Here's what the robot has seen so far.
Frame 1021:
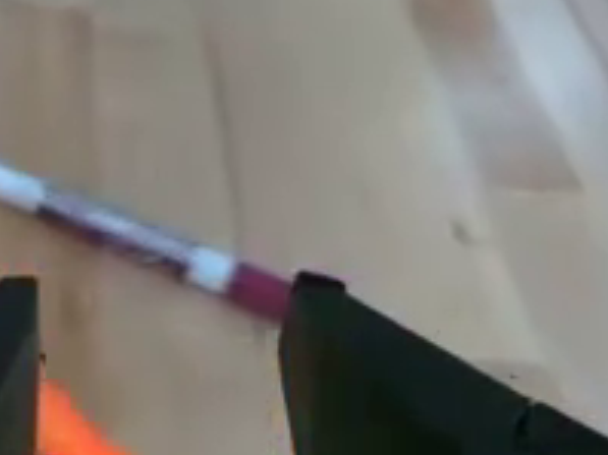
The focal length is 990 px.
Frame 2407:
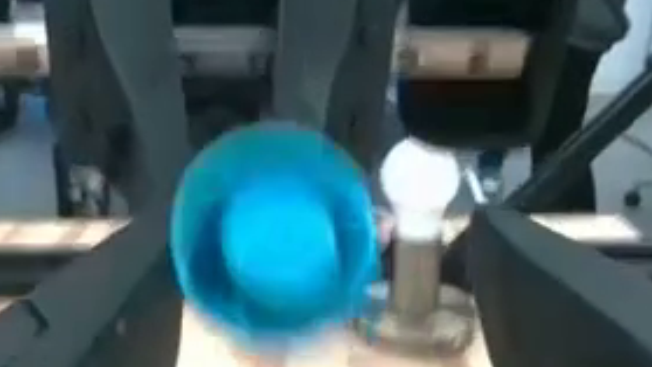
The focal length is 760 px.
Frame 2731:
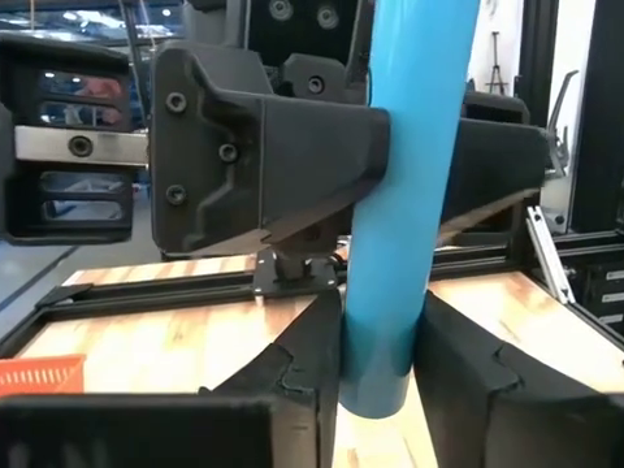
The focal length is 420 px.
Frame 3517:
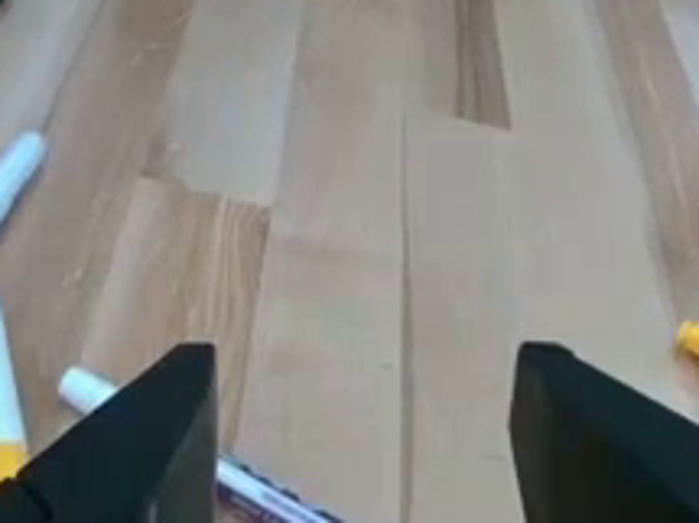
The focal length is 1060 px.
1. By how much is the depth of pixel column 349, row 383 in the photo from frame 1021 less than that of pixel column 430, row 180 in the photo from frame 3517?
28.6 cm
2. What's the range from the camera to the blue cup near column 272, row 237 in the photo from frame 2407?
9.4 cm
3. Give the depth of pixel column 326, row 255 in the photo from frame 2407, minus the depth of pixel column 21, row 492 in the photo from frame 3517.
2.2 cm
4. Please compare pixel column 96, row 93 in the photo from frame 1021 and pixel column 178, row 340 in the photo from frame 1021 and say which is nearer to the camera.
pixel column 178, row 340 in the photo from frame 1021
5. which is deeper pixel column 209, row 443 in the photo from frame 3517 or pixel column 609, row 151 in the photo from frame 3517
pixel column 609, row 151 in the photo from frame 3517
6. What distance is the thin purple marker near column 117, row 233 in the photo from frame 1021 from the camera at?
28.7 cm
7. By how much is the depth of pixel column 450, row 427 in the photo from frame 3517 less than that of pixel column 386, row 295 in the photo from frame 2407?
32.4 cm
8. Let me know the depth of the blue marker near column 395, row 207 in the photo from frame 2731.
7.7 cm
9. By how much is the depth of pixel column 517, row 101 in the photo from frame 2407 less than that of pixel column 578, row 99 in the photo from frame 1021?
19.7 cm
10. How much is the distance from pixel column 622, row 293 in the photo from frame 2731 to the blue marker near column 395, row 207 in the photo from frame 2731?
78.6 cm
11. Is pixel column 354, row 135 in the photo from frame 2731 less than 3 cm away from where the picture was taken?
no
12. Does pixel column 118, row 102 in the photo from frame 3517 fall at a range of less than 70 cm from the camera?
yes
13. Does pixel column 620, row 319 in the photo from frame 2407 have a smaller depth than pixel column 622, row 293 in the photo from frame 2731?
yes
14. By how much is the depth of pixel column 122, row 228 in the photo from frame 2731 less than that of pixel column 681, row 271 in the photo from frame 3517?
23.5 cm
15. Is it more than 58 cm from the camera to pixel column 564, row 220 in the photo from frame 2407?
yes
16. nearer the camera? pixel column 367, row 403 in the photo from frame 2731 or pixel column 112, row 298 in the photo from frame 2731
pixel column 367, row 403 in the photo from frame 2731
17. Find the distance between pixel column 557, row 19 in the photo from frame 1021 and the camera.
45.4 cm
